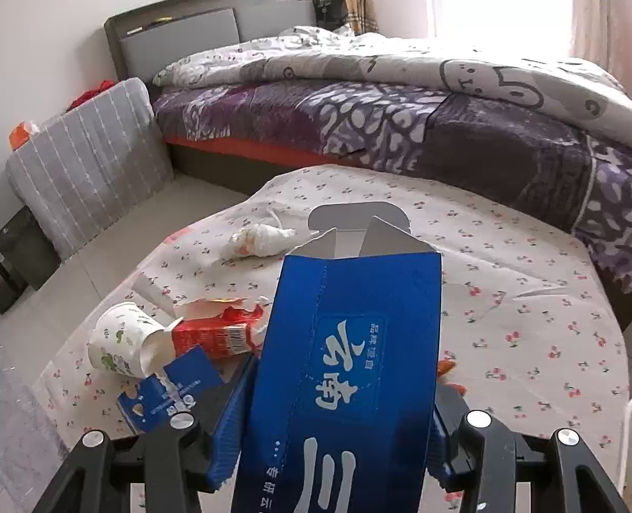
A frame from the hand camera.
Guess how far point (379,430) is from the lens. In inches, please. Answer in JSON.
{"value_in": 2.9}
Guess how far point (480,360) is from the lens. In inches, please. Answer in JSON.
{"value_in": 9.3}
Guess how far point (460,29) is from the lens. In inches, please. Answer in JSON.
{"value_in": 71.2}
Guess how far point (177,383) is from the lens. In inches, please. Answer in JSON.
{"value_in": 9.1}
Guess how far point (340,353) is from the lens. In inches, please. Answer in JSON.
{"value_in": 3.5}
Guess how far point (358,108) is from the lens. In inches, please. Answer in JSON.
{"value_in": 21.5}
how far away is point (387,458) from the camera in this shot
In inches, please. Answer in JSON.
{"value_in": 2.7}
